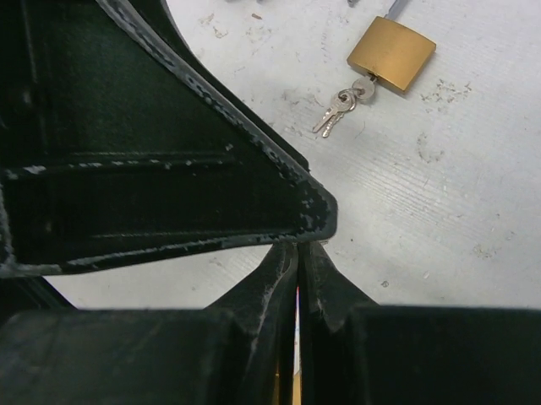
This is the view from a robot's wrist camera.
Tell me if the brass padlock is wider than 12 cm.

No.

